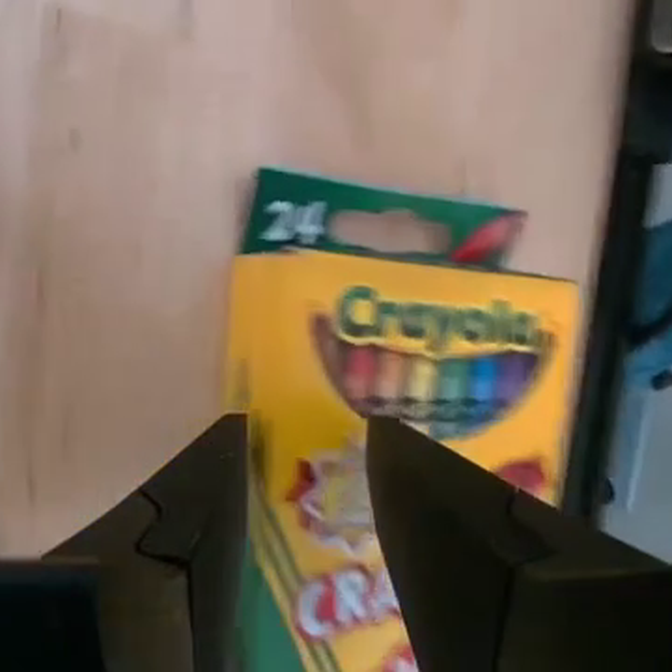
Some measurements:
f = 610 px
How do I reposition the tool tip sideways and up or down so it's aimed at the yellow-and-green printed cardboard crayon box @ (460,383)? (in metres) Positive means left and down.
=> (-0.029, -0.009)
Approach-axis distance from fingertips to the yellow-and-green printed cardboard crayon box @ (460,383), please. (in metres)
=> 0.008
